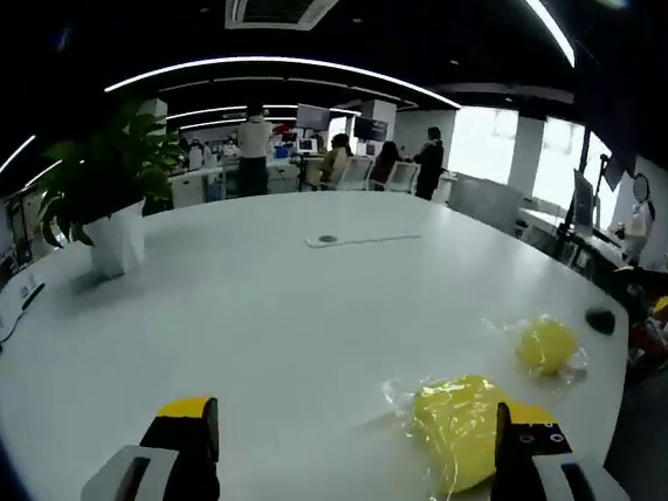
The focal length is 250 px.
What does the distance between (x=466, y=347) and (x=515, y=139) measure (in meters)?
5.213

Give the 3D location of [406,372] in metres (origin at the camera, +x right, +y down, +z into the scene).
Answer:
(0.069, 0.117, 0.211)

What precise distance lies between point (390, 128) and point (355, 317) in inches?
253.02

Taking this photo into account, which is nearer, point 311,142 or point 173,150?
point 173,150

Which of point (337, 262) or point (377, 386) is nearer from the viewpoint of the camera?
point (377, 386)

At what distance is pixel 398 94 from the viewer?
488.5cm

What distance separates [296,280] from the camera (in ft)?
1.195

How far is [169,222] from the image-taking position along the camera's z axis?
650 millimetres

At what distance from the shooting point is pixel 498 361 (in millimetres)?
217

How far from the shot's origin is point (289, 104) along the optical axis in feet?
19.220

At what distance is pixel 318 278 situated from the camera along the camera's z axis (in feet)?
1.234

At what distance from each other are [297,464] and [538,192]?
5017 millimetres

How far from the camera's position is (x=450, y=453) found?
0.328 feet

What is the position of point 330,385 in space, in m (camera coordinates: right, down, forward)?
(-0.005, 0.119, 0.197)

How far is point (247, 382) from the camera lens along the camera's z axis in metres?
0.193

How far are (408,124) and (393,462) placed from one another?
22.502 feet

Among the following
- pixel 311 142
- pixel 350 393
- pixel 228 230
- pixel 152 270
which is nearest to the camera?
pixel 350 393

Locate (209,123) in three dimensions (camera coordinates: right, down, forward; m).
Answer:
(-3.416, -3.567, 5.517)

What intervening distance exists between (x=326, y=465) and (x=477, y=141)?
18.709 feet

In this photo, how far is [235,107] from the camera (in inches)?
207.62

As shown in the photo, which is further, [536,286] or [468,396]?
[536,286]

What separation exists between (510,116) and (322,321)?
5503mm

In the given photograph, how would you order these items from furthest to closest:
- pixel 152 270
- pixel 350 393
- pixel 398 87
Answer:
pixel 398 87, pixel 152 270, pixel 350 393
